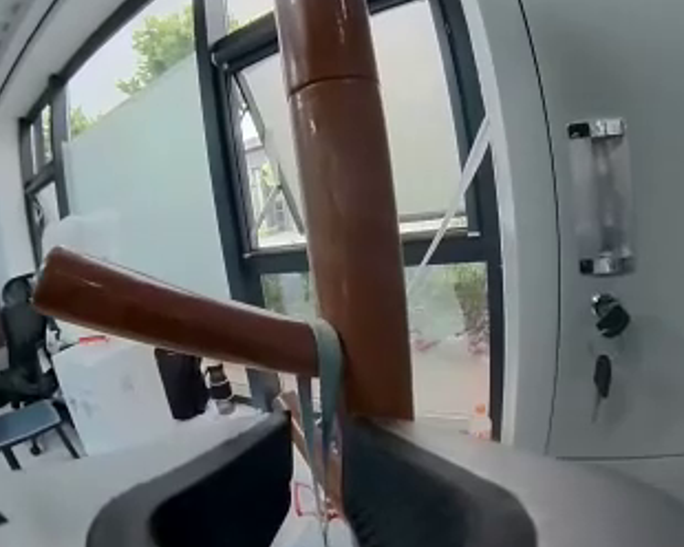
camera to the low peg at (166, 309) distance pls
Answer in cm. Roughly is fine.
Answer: approximately 8 cm
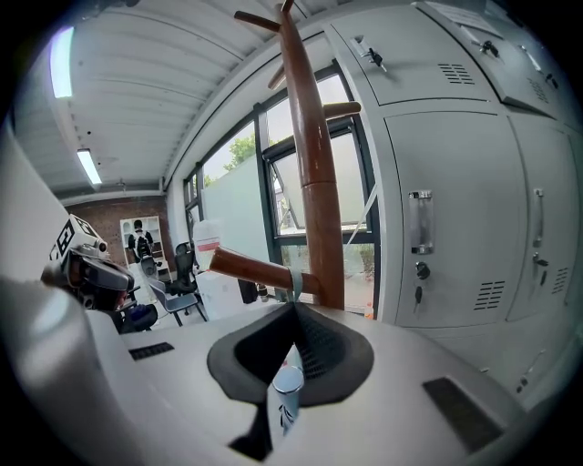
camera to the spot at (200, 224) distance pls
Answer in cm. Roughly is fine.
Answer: approximately 111 cm
